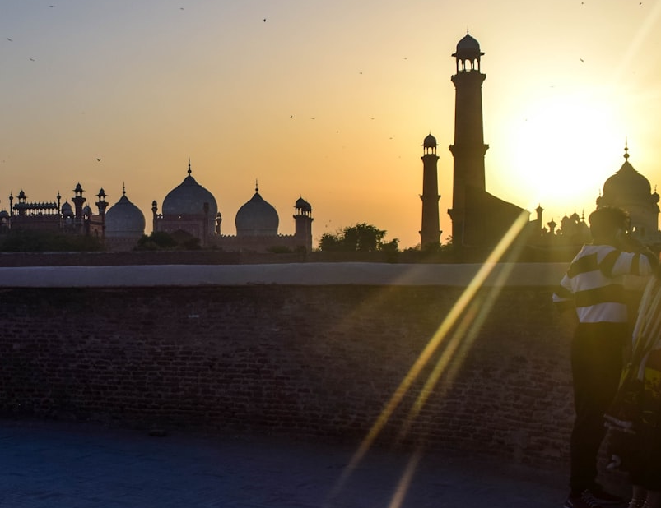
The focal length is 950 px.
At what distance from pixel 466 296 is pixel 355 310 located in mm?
1118

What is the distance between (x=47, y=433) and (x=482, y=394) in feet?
13.8

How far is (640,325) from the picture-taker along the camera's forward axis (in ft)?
18.0

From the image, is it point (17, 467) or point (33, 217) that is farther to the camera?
point (33, 217)

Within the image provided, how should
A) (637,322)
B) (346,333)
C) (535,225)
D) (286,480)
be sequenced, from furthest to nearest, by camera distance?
(535,225), (346,333), (286,480), (637,322)

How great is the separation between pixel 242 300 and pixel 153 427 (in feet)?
4.90

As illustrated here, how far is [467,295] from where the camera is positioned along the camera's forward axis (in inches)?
302

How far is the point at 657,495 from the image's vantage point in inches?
213

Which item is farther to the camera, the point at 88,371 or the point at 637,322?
the point at 88,371

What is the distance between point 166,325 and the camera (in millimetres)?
9215

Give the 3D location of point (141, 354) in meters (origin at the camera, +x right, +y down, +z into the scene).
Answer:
(-1.84, 0.98, 9.30)

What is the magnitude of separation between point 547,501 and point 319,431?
2.63m

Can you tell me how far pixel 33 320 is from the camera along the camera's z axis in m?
9.86

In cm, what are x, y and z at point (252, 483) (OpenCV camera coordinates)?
(-56, 165, 684)

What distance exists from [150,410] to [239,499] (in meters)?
3.02

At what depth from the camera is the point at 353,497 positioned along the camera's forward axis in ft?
21.1

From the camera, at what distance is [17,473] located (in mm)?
7295

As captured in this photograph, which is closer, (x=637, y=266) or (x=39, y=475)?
(x=637, y=266)

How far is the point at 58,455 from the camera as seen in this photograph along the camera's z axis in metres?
7.96

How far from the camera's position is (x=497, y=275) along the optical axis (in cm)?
753

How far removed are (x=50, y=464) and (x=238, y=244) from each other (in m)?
63.1

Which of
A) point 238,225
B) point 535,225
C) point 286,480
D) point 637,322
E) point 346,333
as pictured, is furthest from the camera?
point 238,225

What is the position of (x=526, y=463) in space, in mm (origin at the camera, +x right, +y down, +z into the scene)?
(1468, 1570, 7120)
